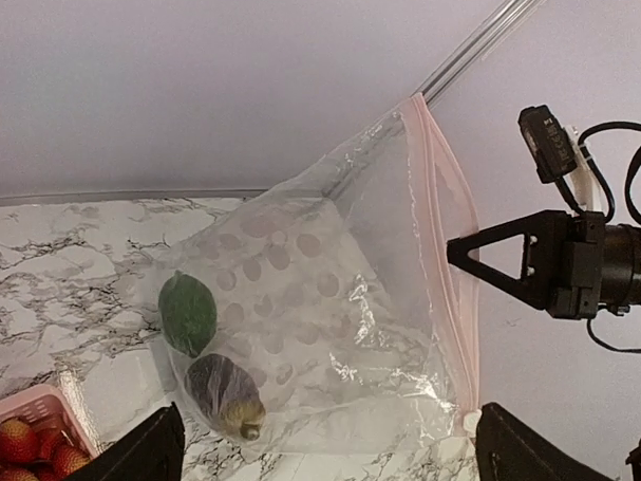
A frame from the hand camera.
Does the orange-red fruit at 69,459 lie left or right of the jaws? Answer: left
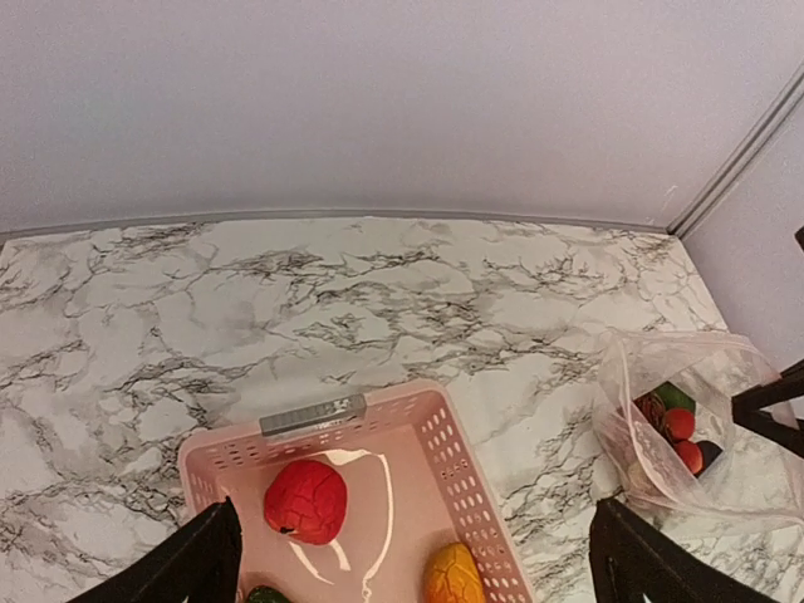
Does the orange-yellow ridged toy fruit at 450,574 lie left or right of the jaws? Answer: right
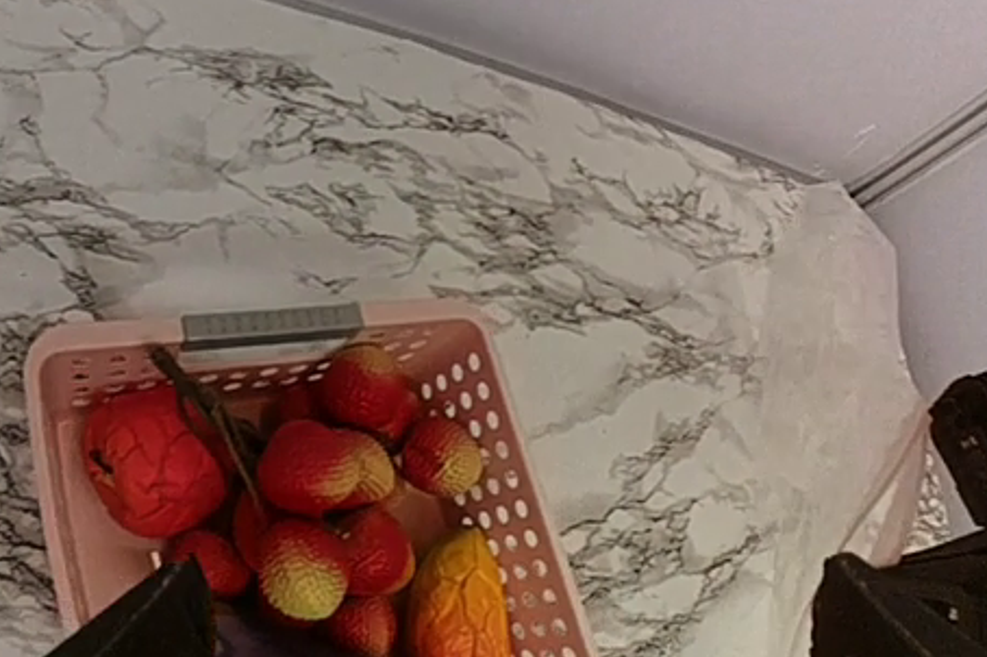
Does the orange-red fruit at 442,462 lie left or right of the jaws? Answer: left
